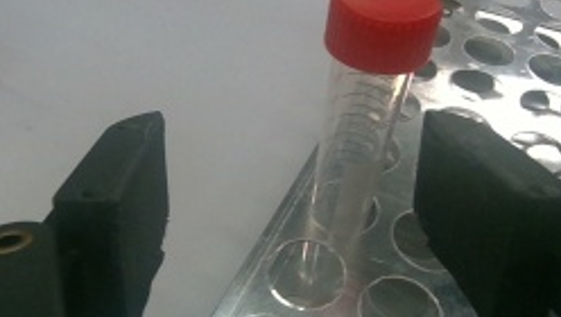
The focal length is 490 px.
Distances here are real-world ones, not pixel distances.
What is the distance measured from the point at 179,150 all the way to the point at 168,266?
64 mm

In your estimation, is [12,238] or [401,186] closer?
[12,238]

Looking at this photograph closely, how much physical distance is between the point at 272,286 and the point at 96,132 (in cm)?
16.3

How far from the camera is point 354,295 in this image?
11.8cm

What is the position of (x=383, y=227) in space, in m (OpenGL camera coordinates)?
(0.027, -0.018, -0.131)

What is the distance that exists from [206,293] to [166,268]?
20mm

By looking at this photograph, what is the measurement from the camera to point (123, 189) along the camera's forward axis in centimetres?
7.5

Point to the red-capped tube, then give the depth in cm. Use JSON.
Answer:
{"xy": [372, 98], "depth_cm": 9.9}

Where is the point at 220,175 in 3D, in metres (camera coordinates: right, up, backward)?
(-0.029, -0.008, -0.233)

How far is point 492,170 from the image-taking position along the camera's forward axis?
0.078 metres

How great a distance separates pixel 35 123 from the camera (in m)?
0.247

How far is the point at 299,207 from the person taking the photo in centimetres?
13.5

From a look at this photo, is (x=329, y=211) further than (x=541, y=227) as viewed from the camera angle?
Yes

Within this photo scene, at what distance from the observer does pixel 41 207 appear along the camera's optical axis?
0.701ft

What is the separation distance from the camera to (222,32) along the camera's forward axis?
0.309 metres

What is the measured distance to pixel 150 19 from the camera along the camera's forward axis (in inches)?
12.36

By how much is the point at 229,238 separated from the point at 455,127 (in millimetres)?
136

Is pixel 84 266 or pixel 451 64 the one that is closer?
pixel 84 266
